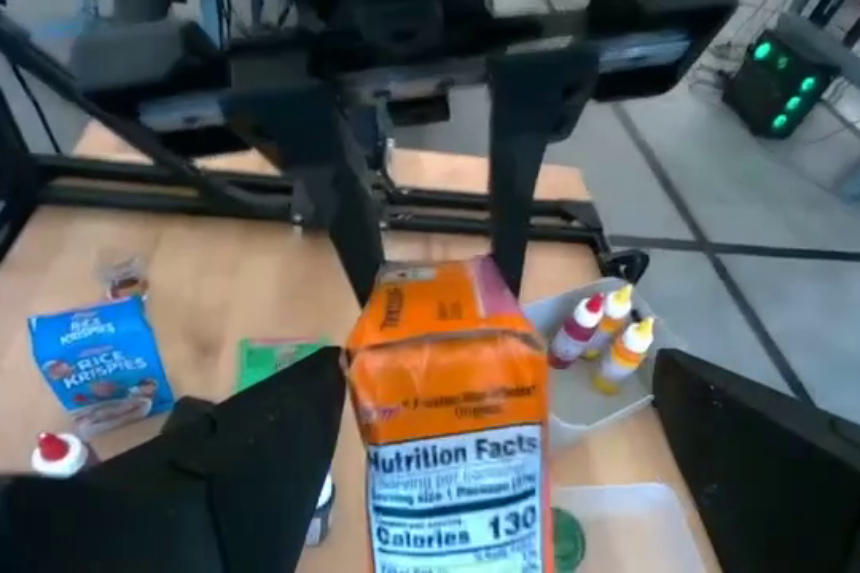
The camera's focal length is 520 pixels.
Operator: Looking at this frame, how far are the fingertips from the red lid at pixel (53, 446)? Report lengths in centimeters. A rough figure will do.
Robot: 37 cm
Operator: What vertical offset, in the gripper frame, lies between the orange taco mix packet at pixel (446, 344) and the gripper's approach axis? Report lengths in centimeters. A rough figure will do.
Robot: Up: 1 cm
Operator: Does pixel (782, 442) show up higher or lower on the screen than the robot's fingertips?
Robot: Lower
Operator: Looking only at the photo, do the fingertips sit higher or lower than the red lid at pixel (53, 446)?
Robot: Higher
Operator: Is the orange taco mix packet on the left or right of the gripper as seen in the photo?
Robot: Left
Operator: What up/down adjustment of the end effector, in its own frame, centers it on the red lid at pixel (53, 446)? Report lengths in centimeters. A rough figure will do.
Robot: Down: 16 cm
